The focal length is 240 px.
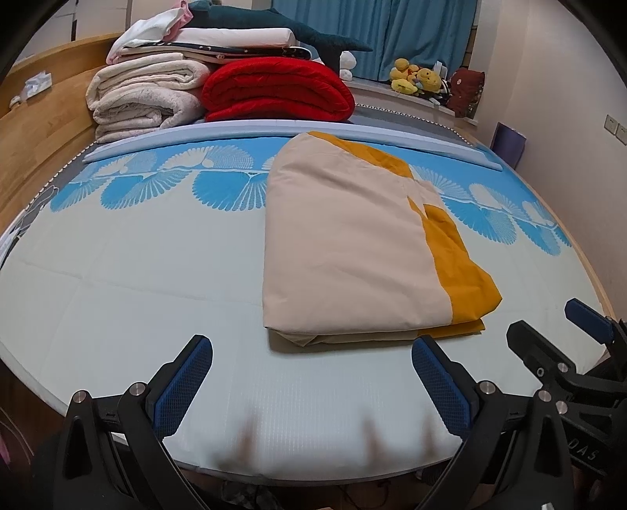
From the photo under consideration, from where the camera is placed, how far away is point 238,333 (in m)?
0.253

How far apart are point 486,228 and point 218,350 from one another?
596 millimetres

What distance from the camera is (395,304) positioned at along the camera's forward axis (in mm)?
236

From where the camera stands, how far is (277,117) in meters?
0.754

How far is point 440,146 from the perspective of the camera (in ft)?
2.619

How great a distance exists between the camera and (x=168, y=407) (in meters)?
0.066

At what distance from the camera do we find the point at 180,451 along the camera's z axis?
15.5cm

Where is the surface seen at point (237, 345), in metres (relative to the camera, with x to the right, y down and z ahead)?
(-0.081, 0.085, 0.244)

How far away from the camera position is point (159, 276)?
29.2cm

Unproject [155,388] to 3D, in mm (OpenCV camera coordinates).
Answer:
(-58, 45, 68)

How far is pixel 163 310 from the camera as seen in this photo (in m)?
0.260

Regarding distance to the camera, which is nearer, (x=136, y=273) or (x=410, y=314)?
(x=410, y=314)

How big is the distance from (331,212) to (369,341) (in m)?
0.166

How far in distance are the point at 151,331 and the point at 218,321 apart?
9.1 centimetres

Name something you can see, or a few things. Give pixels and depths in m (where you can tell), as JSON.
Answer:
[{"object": "plush shark", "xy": [274, 19]}, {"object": "red blanket", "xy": [278, 90], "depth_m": 0.668}, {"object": "bed", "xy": [137, 274], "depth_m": 0.288}, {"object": "wooden headboard", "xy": [42, 130]}, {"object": "wall", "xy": [568, 117]}]

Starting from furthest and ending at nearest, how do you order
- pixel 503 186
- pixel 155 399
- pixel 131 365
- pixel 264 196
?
pixel 503 186
pixel 264 196
pixel 131 365
pixel 155 399

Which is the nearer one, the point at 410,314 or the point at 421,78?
the point at 410,314

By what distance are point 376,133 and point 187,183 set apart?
660mm
